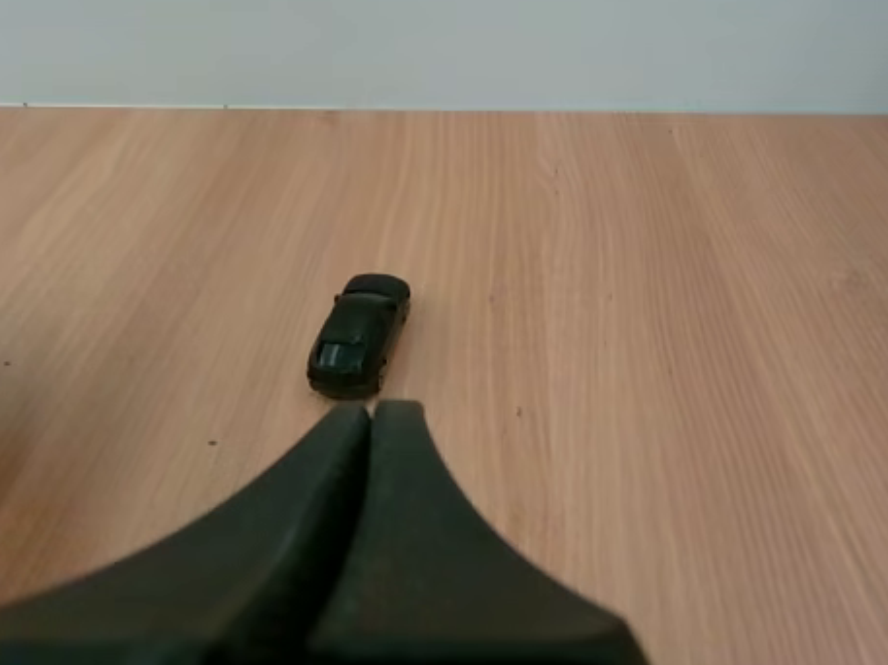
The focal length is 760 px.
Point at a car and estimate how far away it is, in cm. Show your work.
Pixel: (356, 333)
Opposite edges: (325, 323), (394, 350)
Apparent size = sqrt((394 - 325)^2 + (350 - 323)^2) = 74 px
Real size ≈ 2.9 cm
Depth = focal length * real size / apparent size = 760 * 2.9 / 74 = 29.8 cm
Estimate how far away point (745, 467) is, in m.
0.260
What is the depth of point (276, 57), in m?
0.471
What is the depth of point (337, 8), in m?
0.452
